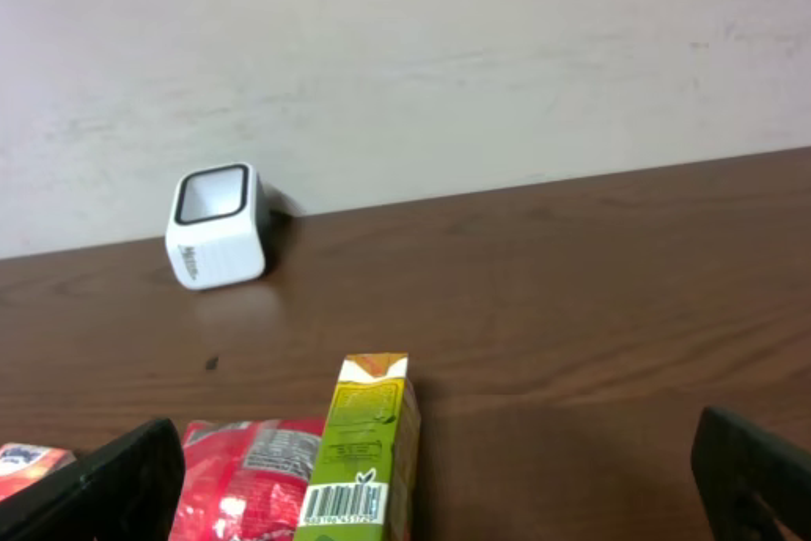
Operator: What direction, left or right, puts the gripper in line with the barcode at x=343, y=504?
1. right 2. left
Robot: 2
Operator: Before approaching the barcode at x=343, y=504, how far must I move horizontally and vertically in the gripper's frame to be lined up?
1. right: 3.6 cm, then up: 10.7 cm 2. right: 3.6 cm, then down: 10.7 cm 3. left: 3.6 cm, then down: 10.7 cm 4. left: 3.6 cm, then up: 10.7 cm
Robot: 3
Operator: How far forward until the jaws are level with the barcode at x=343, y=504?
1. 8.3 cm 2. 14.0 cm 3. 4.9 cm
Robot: 1
